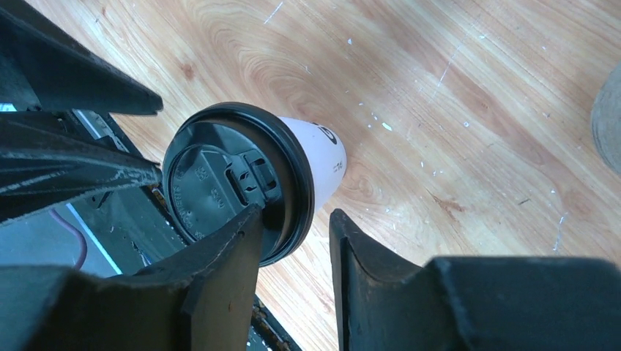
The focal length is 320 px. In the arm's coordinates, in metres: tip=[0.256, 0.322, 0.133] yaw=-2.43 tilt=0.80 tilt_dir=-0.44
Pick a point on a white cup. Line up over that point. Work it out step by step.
White cup: at (320, 142)
Going straight down, the gripper lands at: (297, 210)
Gap right in the picture: about -0.008 m, ignoring height (the point only appears right of the landing spot because of the viewpoint)
Gap up in the picture: about 0.028 m
Picture right, in the arm's axes = (cos(yaw), sin(yaw)) = (cos(-2.43), sin(-2.43)) = (-0.757, -0.653)
Picture up, in the arm's axes = (-sin(yaw), cos(yaw)) = (0.653, -0.757)
Move = gap right * picture right + gap up * picture up = -0.008 * (-0.757, -0.653) + 0.028 * (0.653, -0.757) = (0.024, -0.016) m
Goal = tip + move = (0.256, 0.322) + (0.024, -0.016) = (0.280, 0.306) m
Distance to move = sqrt(0.024^2 + (-0.016)^2) = 0.029 m
Lined up to begin with (within 0.02 m)? 0.029 >= 0.02, so no
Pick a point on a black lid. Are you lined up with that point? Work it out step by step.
Black lid: at (236, 162)
Going straight down, the gripper lands at: (297, 210)
Gap right in the picture: about -0.028 m
Gap up in the picture: about 0.023 m
Picture right, in the arm's axes = (cos(yaw), sin(yaw)) = (cos(-2.43), sin(-2.43)) = (-0.757, -0.653)
Picture up, in the arm's axes = (-sin(yaw), cos(yaw)) = (0.653, -0.757)
Move = gap right * picture right + gap up * picture up = -0.028 * (-0.757, -0.653) + 0.023 * (0.653, -0.757) = (0.036, 0.001) m
Goal = tip + move = (0.256, 0.322) + (0.036, 0.001) = (0.292, 0.323) m
Distance to move = sqrt(0.036^2 + 0.001^2) = 0.036 m
Lined up (within 0.02 m)? 0.036 >= 0.02, so no
